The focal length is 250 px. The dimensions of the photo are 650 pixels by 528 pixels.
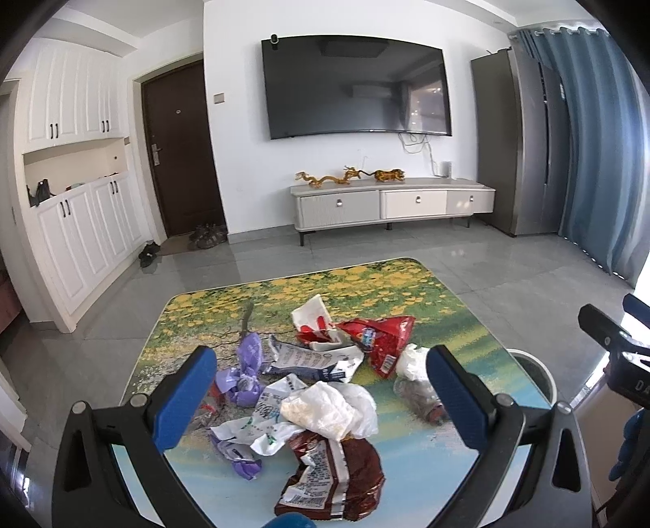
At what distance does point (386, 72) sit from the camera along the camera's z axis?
148.2cm

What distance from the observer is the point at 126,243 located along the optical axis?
1.91m

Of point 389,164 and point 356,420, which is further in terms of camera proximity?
point 389,164

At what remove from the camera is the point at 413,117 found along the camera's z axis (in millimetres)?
1696

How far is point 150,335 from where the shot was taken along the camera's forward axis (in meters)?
0.40

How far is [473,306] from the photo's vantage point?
107.8 centimetres

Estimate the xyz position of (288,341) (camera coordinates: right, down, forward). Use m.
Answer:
(-0.052, 0.106, 0.378)

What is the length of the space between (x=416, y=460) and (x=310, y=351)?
193 millimetres

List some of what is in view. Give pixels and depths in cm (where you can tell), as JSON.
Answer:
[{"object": "red-and-white carton", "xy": [315, 321], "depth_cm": 39.5}, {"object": "red foil bag", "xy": [382, 336], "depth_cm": 29.9}, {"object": "clear crushed bottle", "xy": [419, 400]}, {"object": "brown snack bag", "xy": [337, 474], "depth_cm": 17.9}, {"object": "white-and-green printed bag", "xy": [259, 430], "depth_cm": 20.4}, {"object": "worktop", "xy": [458, 321], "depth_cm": 36.8}]

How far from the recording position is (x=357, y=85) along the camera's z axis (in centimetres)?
153.0

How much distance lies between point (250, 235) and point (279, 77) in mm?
1354

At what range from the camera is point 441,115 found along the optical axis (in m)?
1.69

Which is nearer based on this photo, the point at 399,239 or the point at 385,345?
the point at 385,345

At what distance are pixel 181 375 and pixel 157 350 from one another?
391 mm

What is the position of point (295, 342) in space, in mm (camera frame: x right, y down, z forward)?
(-40, 106, 374)

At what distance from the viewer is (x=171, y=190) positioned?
2.31 meters

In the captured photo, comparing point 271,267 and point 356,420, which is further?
point 271,267

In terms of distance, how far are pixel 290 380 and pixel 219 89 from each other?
2.13 m
